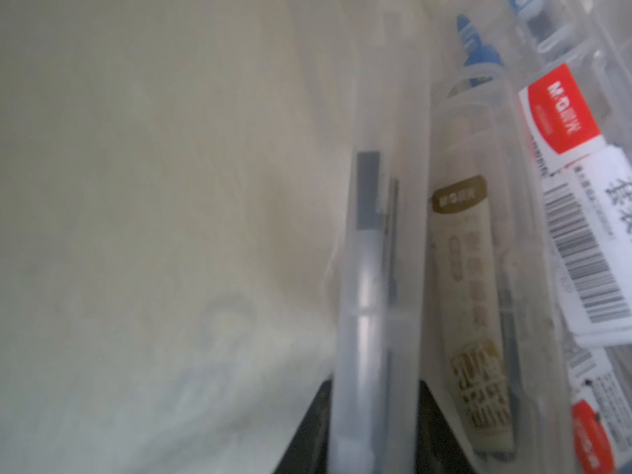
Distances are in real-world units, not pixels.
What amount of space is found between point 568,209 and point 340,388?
7.7 cm

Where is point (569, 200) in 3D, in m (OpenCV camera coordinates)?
(0.068, -0.009, 0.067)

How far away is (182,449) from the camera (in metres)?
0.100

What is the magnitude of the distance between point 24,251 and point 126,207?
2.7 centimetres

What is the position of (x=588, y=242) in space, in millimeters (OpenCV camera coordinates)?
(71, 1, 64)

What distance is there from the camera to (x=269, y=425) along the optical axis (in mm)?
105

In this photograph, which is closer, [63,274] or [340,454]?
[340,454]

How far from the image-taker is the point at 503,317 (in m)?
0.074

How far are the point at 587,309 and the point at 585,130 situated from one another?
0.045 m

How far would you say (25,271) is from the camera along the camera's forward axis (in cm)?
9.8

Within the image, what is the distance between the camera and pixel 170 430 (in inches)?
3.94

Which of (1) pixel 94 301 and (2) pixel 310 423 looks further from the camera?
(1) pixel 94 301

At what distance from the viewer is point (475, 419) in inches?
3.18

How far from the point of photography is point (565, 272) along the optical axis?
0.067m

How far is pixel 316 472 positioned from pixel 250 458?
0.051 meters

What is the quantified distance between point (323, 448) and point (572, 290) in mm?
74

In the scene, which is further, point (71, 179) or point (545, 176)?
point (71, 179)

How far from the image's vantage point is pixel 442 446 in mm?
63

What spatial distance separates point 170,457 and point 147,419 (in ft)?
0.044

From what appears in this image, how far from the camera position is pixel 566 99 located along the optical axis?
0.069 meters

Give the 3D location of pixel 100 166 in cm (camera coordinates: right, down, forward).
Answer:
(-6.8, -2.1, 10.4)
